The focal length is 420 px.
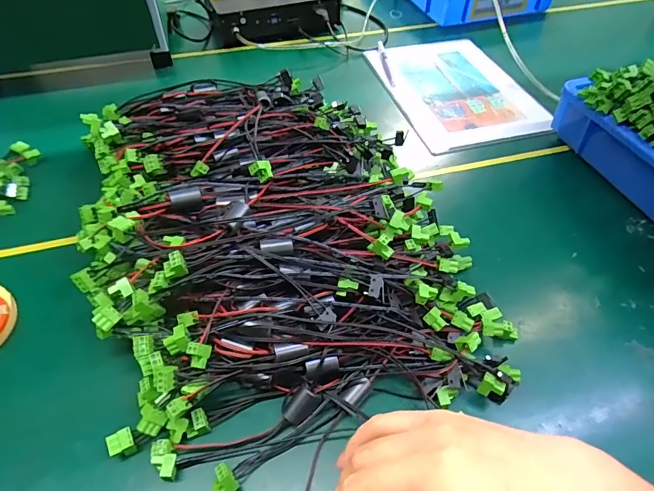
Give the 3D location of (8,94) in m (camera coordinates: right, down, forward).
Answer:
(-0.550, -0.261, 0.740)

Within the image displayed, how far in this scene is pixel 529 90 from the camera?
693mm

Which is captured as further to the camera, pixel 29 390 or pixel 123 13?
pixel 123 13

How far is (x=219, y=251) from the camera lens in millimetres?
366

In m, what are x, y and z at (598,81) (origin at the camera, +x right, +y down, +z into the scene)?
(0.341, -0.206, 0.525)

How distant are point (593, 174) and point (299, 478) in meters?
0.51

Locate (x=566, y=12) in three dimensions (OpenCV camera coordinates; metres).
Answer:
(0.528, -0.512, 0.923)

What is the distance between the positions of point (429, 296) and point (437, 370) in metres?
0.06

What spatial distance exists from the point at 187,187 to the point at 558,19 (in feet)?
3.12

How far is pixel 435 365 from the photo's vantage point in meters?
0.36

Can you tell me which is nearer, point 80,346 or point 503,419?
point 503,419

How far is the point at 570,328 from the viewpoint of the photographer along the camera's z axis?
41.0 cm

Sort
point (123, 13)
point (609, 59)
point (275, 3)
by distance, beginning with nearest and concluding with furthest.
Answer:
point (123, 13), point (275, 3), point (609, 59)

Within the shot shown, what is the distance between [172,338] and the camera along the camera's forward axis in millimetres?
336

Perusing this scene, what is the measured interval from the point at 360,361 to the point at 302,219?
13.6 centimetres

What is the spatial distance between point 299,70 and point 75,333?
57.8 centimetres

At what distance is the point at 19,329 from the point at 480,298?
455mm

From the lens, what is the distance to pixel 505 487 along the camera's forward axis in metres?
0.17

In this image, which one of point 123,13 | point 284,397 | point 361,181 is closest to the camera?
point 284,397

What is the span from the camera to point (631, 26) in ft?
3.18

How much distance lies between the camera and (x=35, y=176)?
0.57m

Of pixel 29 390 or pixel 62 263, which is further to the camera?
pixel 62 263

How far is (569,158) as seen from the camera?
58.2 cm
